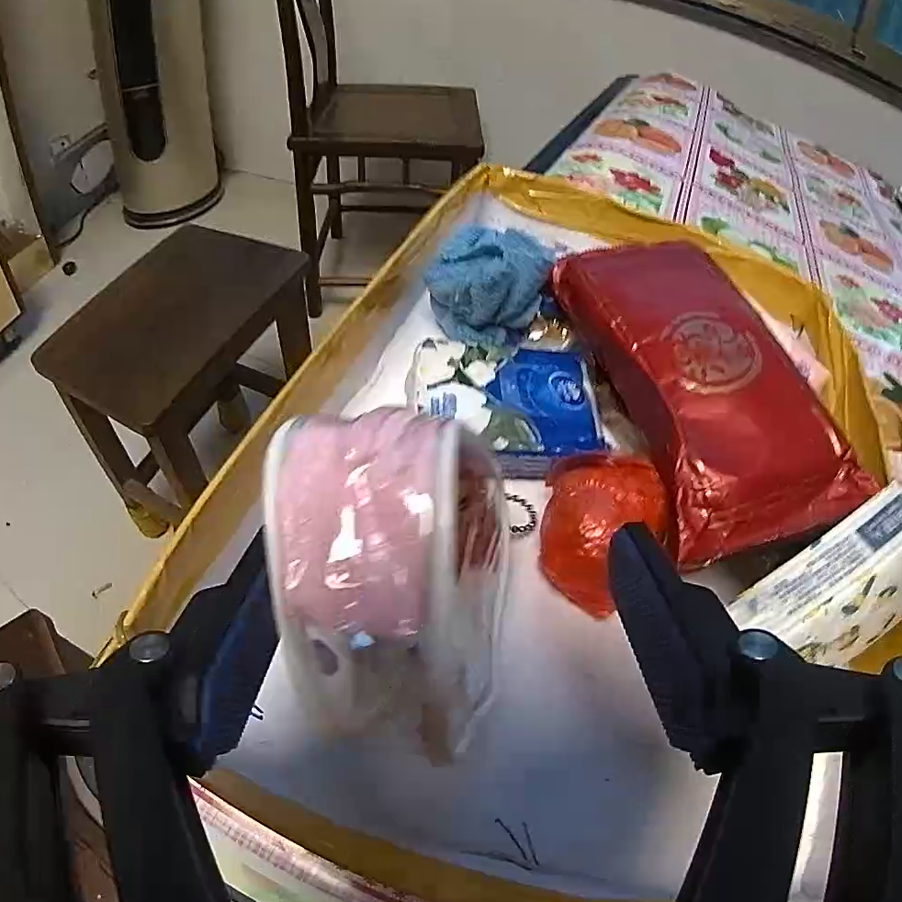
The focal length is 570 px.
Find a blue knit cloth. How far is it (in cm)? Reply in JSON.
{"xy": [490, 283], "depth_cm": 22.7}
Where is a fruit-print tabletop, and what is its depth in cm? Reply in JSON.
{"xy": [830, 196], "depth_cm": 50.9}
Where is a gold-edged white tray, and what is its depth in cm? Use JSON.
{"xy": [333, 353], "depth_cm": 20.2}
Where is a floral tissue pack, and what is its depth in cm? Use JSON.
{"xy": [838, 577], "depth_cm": 12.5}
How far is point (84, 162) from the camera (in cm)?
160.5
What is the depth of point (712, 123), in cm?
54.5
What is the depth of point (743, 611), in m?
0.123
